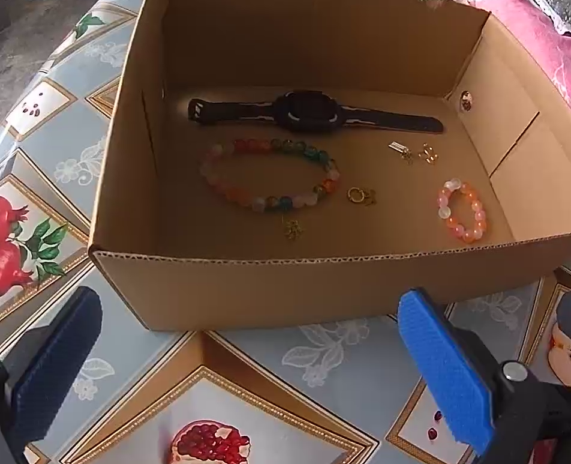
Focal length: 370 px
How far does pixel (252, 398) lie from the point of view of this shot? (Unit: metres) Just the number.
0.195
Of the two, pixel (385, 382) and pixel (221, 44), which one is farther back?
pixel (221, 44)
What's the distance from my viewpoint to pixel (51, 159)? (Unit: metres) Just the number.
0.242
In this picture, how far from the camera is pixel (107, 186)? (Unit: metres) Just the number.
0.123
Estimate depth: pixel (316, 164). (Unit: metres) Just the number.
0.279
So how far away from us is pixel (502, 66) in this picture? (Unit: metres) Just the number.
0.260
